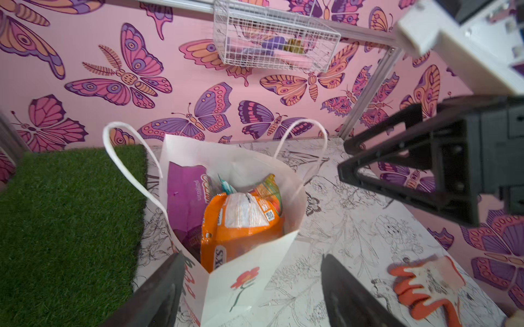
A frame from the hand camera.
The camera sees the purple packet at (184, 198) at a depth of 11 inches.
Projected onto the approach axis, the distance from the fingertips to the orange packet at (244, 227) comes to 4 inches.
With the gripper as reference, the purple packet at (184, 198) sits to the left.
